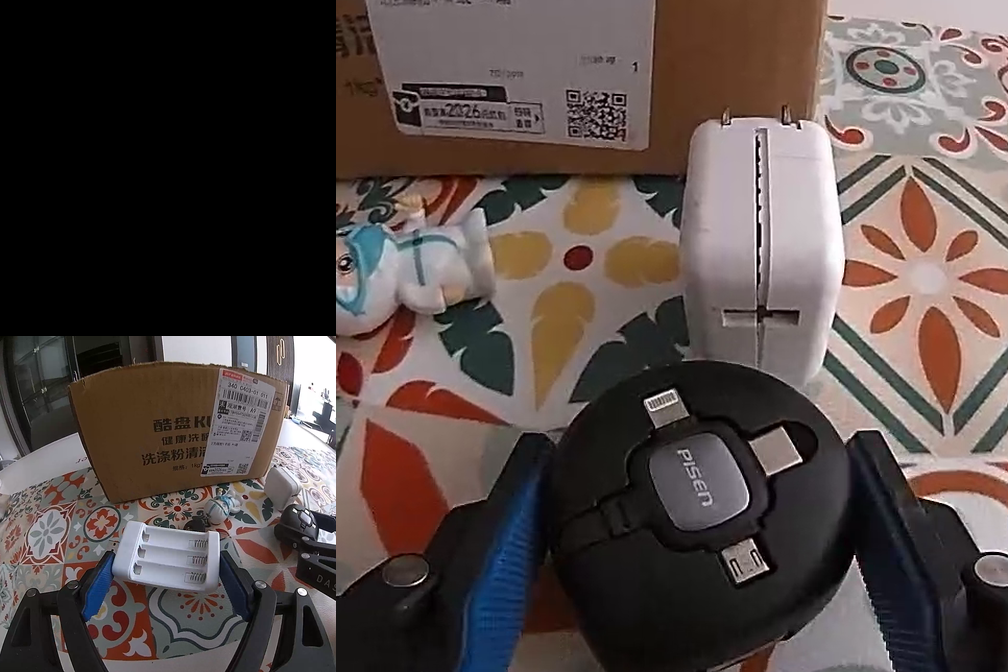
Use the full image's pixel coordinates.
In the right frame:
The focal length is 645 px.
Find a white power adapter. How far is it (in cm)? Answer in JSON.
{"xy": [758, 246], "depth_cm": 11.0}
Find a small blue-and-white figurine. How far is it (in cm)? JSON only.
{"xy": [393, 268], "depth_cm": 14.2}
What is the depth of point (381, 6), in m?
0.136
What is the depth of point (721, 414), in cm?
10.7
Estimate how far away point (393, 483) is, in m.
0.127
